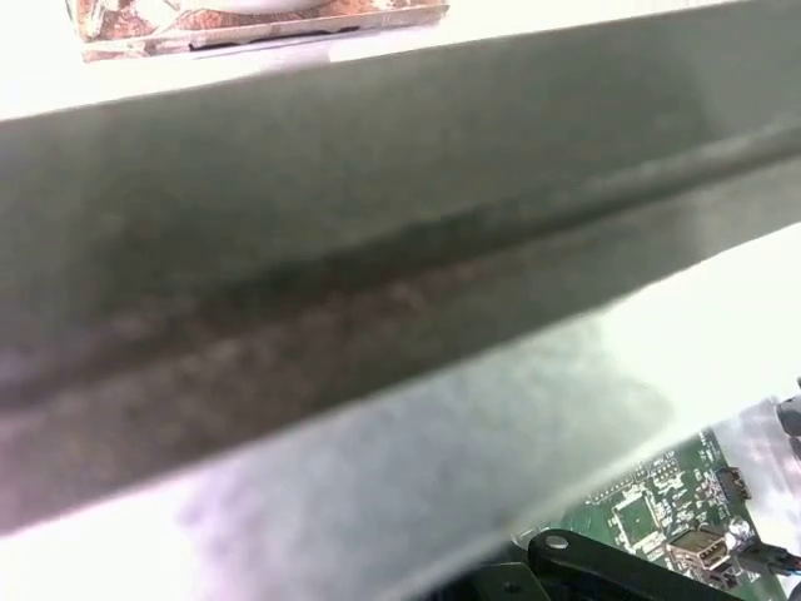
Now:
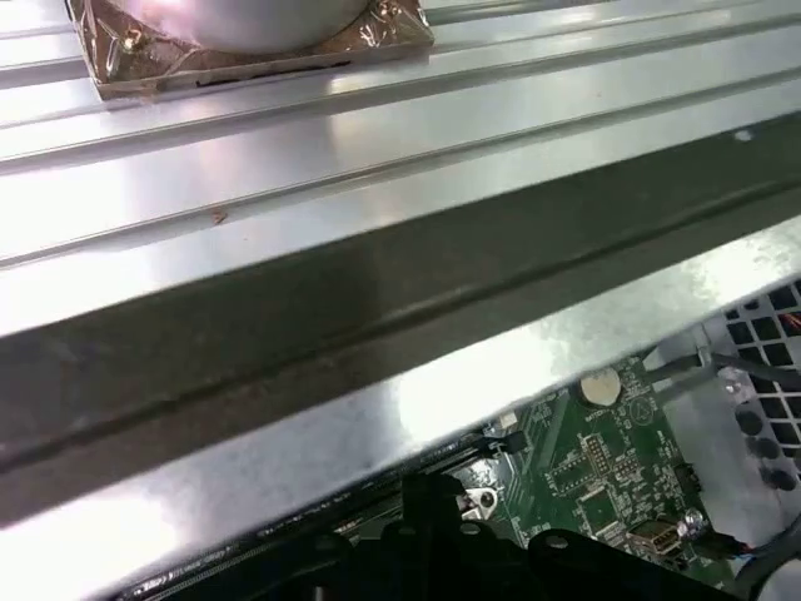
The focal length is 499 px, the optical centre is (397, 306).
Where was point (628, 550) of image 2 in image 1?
[669, 563]
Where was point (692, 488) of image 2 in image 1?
[738, 496]
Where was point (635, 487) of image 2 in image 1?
[675, 494]
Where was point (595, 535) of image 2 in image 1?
[632, 547]
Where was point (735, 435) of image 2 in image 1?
[778, 436]
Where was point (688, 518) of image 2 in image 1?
[733, 529]
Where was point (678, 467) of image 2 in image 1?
[721, 472]
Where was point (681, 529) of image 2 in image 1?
[730, 541]
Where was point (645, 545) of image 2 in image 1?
[688, 559]
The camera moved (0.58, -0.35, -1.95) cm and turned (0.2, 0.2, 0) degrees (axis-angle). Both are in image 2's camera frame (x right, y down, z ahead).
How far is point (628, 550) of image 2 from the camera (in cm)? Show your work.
In image 1: (669, 563)
Lens distortion: small
With the camera's turn undone = (669, 563) rotated by (-0.2, -0.2, 0) degrees = (667, 565)
Disparity in x = 667 - 628 = 39 px
Pixels from centre = 667 - 397 = 270 px
Depth = (focal length · move right - pixels from centre · move ahead) / disparity = (499 · 0.58 - 270 · (-1.95)) / 39 = (289.42 - (-526.5)) / 39 = 815.92 / 39 = 20.9 cm
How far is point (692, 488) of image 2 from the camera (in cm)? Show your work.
In image 1: (738, 496)
Lens distortion: small
With the camera's turn undone = (738, 496) rotated by (-0.2, -0.2, 0) degrees = (736, 498)
Disparity in x = 736 - 692 = 44 px
Pixels from centre = 736 - 397 = 339 px
Depth = (focal length · move right - pixels from centre · move ahead) / disparity = (499 · 0.58 - 339 · (-1.95)) / 44 = (289.42 - (-661.05)) / 44 = 950.47 / 44 = 21.6 cm
